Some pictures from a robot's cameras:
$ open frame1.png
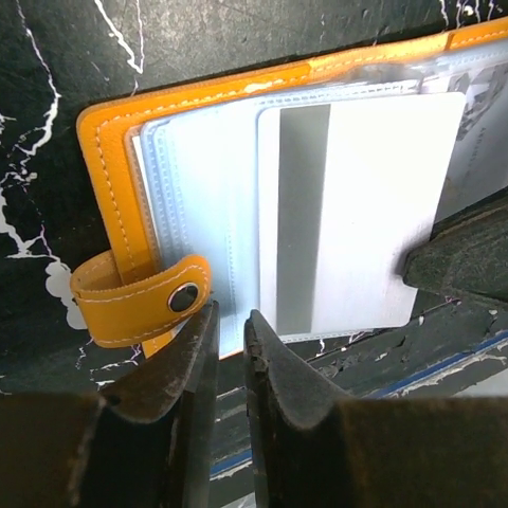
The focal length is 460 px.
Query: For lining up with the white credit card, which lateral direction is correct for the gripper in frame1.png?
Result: Right
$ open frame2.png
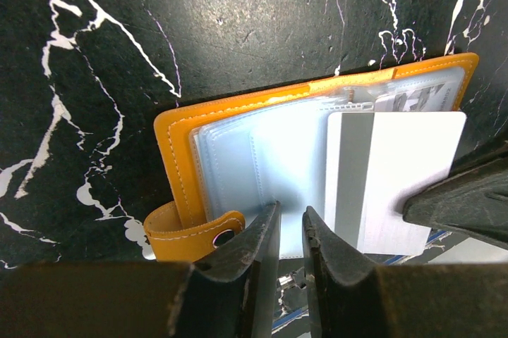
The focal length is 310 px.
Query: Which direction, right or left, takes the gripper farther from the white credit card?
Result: Left
